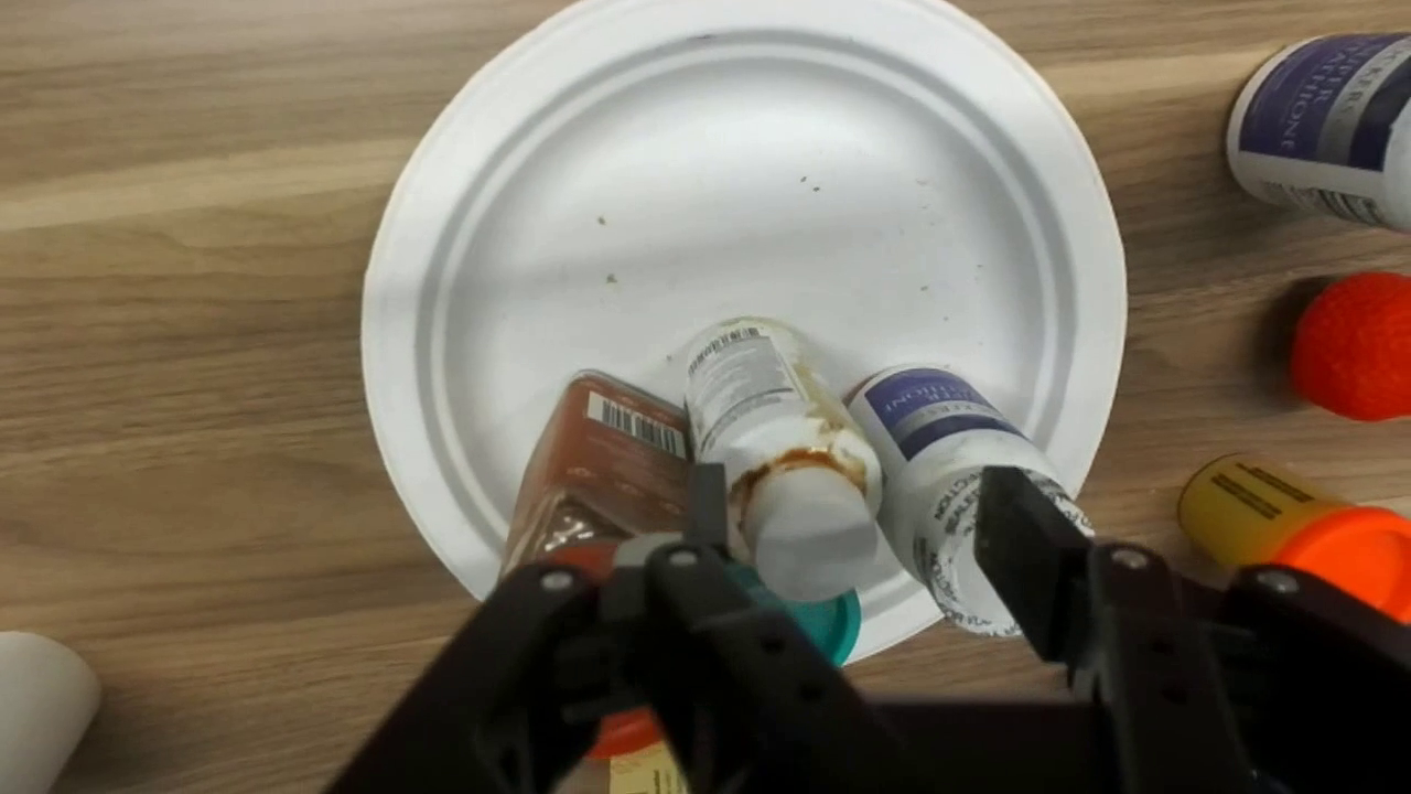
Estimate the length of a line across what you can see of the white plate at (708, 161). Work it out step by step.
True size ≈ 20.6 cm
Edges: (363, 330), (1106, 194)
Size in pixels = √((1106 − 363)² + (330 − 194)²) = 755 px
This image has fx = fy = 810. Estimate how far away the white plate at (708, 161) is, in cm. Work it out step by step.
Depth = focal length × true size / size in pixels = 810 × 20.6 / 755 = 22.1 cm
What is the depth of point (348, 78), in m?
0.212
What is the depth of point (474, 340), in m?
0.236
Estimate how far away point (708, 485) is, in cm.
15.0
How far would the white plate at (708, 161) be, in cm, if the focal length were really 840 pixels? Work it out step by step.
Depth = focal length × true size / size in pixels = 840 × 20.6 / 755 = 22.9 cm
